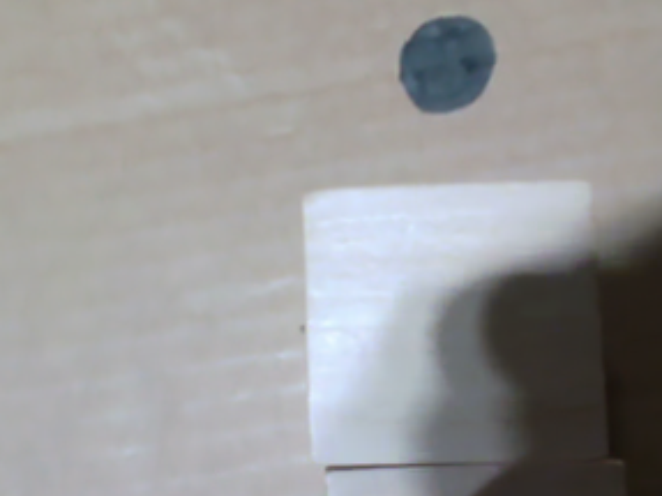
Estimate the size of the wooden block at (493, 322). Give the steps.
Real size ≈ 4.7 cm
Opposite edges: (307, 330), (595, 319)
Apparent size = √((595 − 307)² + (330 − 319)²) = 288 px
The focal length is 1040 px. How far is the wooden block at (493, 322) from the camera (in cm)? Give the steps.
Depth = focal length × real size / apparent size = 1040 × 4.7 / 288 = 17.0 cm
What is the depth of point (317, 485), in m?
0.23
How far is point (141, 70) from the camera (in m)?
0.24
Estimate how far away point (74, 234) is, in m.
0.24
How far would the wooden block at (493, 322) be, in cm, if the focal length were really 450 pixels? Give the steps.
Depth = focal length × real size / apparent size = 450 × 4.7 / 288 = 7.3 cm
